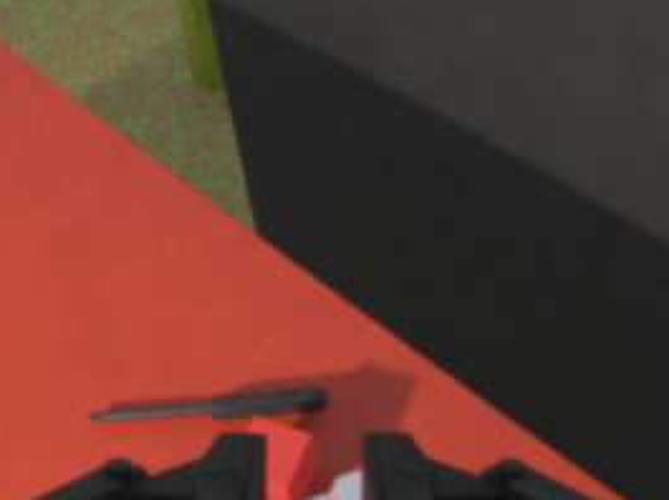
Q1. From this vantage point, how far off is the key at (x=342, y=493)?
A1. 45.3 cm

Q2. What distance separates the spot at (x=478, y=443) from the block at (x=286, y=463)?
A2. 12.4 cm

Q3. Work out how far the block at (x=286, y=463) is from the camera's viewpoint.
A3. 42.4 cm

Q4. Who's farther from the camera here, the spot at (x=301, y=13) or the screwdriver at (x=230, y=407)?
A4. the spot at (x=301, y=13)

